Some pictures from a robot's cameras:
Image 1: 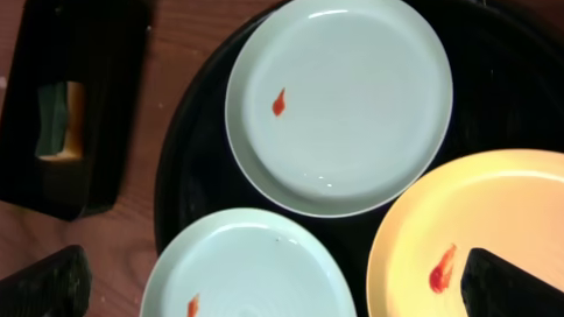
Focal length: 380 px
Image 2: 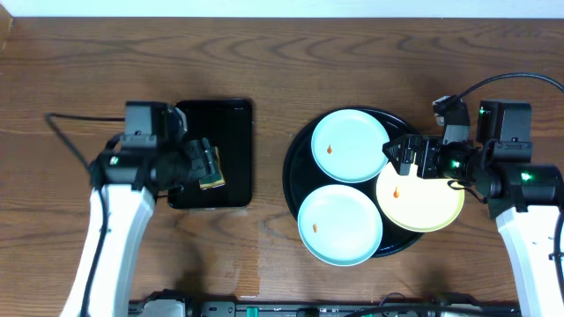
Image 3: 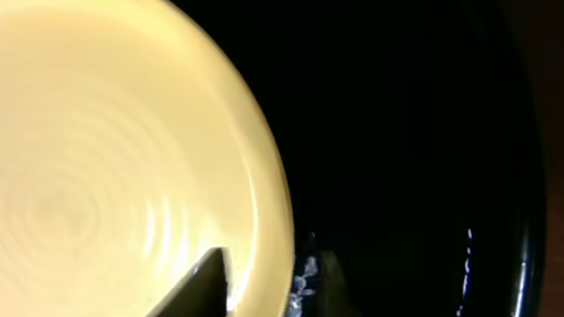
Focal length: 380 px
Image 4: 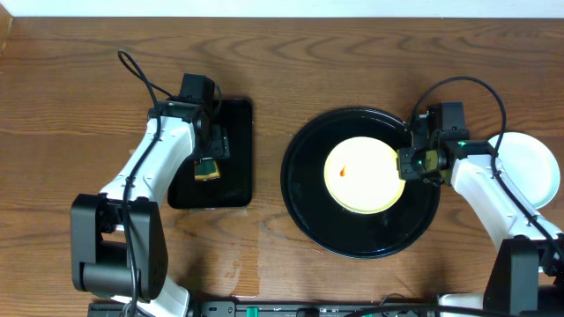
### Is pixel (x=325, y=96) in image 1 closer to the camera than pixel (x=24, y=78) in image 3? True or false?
False

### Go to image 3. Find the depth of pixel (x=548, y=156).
13.7 centimeters

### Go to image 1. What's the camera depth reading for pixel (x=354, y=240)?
29.9 centimeters

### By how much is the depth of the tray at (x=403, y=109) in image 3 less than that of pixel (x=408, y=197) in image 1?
13.1 centimeters

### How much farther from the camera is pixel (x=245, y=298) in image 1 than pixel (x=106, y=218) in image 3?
18.4 centimeters

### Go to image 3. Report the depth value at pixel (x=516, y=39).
13.0 centimeters

